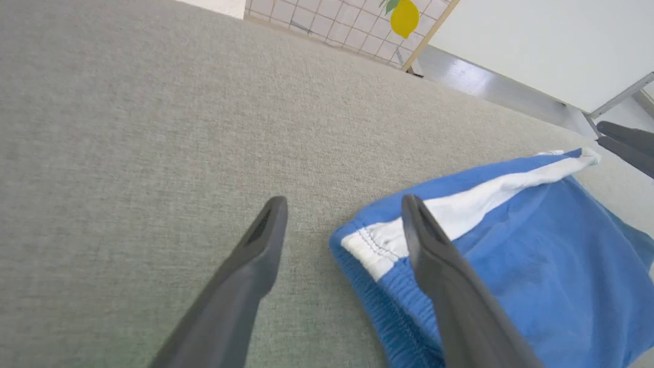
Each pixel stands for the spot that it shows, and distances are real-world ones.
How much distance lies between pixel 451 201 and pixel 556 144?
280mm

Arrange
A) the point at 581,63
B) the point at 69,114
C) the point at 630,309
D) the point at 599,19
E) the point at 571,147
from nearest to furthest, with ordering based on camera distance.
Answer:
1. the point at 69,114
2. the point at 630,309
3. the point at 571,147
4. the point at 599,19
5. the point at 581,63

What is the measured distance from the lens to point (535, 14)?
0.905m

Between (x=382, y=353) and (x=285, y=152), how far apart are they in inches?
4.73

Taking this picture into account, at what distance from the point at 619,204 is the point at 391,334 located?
1.317ft

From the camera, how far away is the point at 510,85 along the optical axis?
3.978 feet

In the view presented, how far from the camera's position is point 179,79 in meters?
0.178

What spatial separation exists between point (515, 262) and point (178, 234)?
0.207 m

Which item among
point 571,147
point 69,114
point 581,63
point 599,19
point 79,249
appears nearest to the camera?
point 79,249

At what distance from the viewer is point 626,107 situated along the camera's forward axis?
208.7 centimetres

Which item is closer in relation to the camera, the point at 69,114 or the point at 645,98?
the point at 69,114

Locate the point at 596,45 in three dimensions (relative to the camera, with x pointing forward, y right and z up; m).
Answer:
(1.029, 0.989, 0.508)

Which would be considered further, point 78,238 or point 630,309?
point 630,309

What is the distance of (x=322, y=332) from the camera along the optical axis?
0.137m

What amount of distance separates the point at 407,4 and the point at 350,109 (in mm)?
637

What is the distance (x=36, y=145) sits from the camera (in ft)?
0.426

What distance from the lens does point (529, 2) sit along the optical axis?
868 millimetres

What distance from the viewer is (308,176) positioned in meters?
0.177

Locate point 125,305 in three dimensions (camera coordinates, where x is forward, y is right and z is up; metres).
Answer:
(0.114, -0.078, -0.047)

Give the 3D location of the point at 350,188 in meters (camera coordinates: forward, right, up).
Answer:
(0.185, 0.015, -0.003)

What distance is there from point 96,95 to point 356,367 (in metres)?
0.186

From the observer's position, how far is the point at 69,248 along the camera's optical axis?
4.59 inches

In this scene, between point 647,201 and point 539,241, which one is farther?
point 647,201
